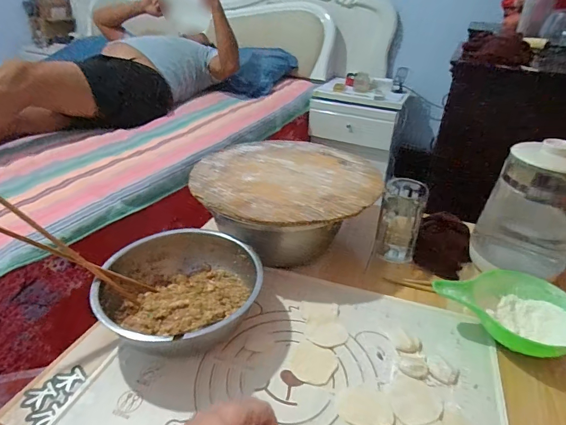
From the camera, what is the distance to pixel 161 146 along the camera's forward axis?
1.253 metres

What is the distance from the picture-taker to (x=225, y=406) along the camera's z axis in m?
0.343

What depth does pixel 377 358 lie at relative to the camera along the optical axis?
516mm

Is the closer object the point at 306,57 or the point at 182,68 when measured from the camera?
the point at 182,68

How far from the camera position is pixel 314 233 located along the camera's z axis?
2.334 feet

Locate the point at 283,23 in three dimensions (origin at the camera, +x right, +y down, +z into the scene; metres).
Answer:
(0.000, -0.997, 1.981)

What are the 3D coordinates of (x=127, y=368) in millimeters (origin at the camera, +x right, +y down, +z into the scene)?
(-204, 205, 492)

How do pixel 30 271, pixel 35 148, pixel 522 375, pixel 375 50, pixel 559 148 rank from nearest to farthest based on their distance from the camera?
1. pixel 522 375
2. pixel 559 148
3. pixel 30 271
4. pixel 35 148
5. pixel 375 50

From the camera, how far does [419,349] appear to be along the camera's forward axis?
52.7 centimetres

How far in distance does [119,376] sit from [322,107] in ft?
5.465

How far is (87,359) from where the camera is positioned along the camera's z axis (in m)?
0.503

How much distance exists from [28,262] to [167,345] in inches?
18.44

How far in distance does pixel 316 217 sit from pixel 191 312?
0.235m

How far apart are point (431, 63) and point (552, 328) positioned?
5.661 ft

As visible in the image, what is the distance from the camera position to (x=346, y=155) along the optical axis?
82.2 centimetres

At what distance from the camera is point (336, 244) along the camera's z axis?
2.308 ft

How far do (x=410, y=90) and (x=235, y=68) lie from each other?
0.955 meters

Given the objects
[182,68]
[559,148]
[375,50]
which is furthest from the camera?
[375,50]

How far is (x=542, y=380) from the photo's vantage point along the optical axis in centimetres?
50.8

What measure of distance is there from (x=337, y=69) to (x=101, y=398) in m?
2.096

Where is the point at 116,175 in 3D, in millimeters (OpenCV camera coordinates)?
(-477, -107, 1072)

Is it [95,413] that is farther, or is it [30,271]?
[30,271]

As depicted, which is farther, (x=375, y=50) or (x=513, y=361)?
(x=375, y=50)
